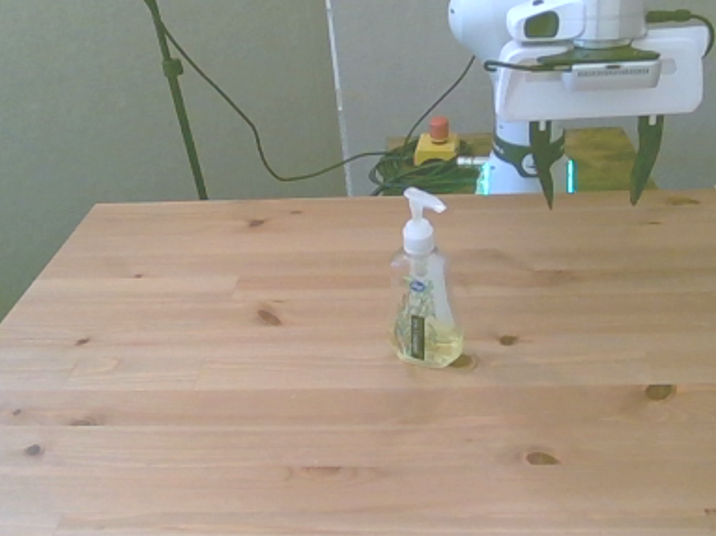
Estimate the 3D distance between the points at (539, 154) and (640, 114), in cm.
10.3
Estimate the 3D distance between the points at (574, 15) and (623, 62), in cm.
7.3
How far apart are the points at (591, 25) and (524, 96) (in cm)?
9.0
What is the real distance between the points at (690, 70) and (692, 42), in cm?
2.5
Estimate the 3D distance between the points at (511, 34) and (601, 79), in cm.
9.8
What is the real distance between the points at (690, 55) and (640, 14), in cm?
6.7
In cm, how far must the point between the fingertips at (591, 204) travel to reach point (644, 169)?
6.4
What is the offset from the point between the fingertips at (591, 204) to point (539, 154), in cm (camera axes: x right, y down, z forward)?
-6.0, -4.8, -3.3
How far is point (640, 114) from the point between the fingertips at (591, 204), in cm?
10.5
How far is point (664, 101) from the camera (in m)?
0.692
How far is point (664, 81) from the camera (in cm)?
68.4
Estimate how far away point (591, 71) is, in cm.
68.6
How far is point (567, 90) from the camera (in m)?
0.692
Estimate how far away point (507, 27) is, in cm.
66.6
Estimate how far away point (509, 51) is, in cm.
67.2
